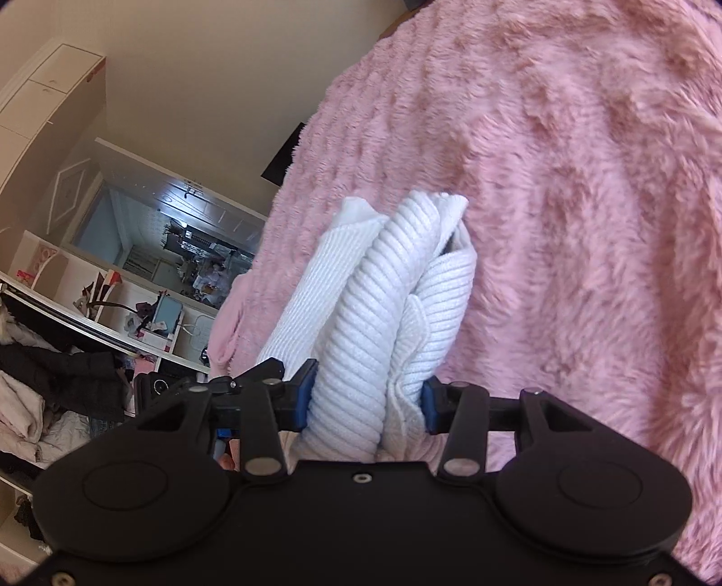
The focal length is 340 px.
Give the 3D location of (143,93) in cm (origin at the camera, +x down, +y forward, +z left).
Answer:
(-148.2, 176.9, 163.1)

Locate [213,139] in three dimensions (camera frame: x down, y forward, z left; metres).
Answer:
(-1.167, 2.182, 1.137)

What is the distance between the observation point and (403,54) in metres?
0.53

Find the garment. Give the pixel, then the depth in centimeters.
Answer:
(397,280), 12.0 centimeters

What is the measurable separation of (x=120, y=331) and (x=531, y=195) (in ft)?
6.89

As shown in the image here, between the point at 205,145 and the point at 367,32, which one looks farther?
the point at 205,145

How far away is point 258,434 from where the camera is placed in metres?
0.07

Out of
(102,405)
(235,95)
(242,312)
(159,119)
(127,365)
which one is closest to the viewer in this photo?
(242,312)

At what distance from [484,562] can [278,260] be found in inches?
22.09

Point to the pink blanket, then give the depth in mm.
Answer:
(587,180), 151 mm

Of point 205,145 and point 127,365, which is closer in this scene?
point 127,365

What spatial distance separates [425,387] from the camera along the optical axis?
4.23 inches

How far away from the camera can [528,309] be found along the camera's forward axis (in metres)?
0.16

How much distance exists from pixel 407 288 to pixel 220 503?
95mm

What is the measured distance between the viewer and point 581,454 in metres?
0.05

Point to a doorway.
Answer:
(181, 235)

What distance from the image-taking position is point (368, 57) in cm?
66.0

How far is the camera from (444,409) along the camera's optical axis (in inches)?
3.57

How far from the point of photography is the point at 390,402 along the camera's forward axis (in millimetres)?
108

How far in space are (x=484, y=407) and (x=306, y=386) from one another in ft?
0.18
